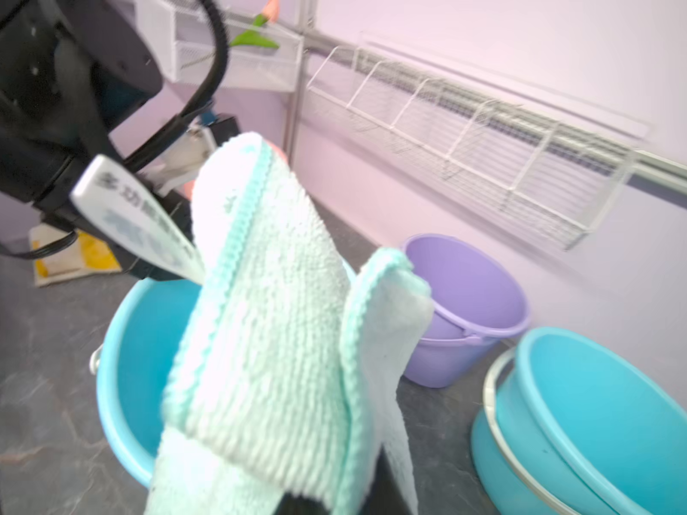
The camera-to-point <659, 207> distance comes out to 454 mm.
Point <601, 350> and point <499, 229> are 281 mm apart.
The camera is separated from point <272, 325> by 59 mm.
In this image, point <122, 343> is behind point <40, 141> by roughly 73 mm.
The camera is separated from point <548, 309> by 587 mm.
